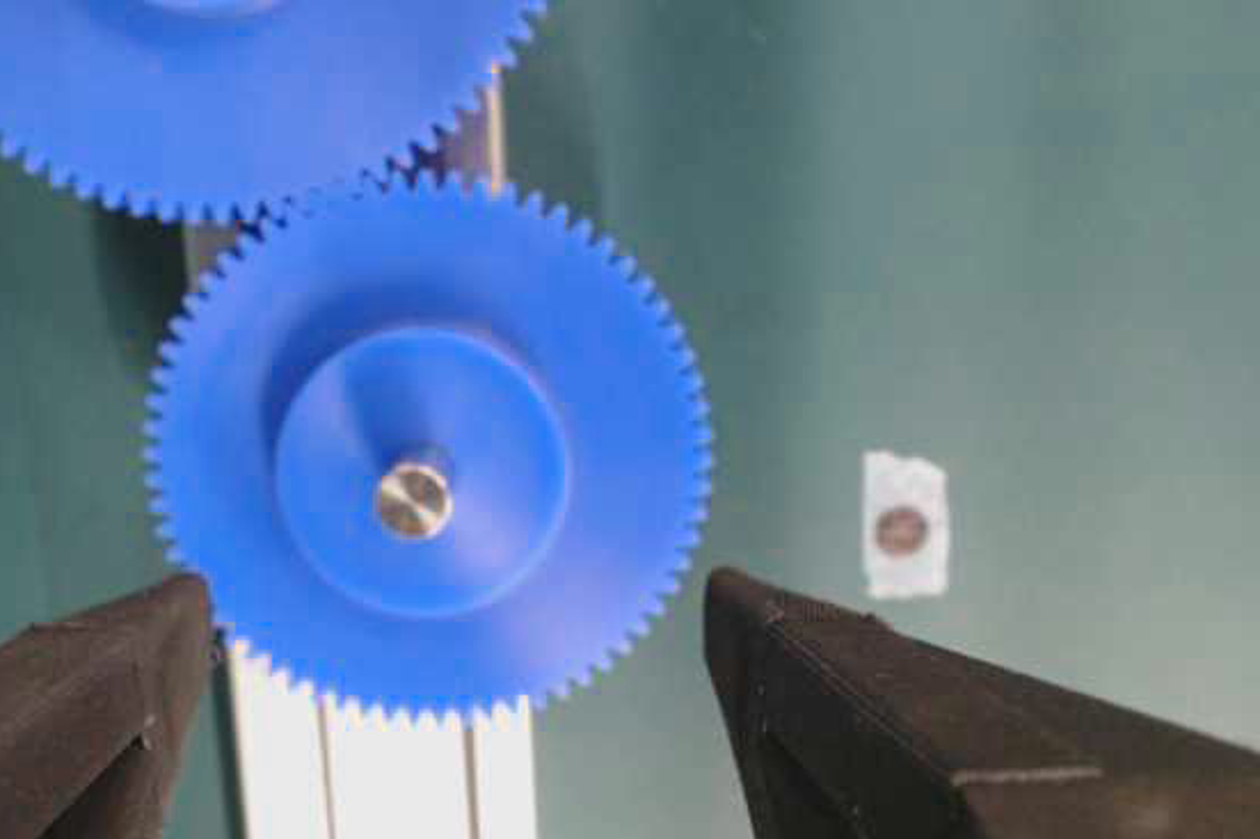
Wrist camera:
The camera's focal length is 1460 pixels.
Estimate the small gear located at (428, 435)'s real width, not how big it looks in the image. Measure in centimeters. Reply in plain English. Answer: About 10.1 cm across.
Distance of the small gear located at (428, 435) from the lens in centimeters? Reply in plain English. Answer: Around 25.1 cm.
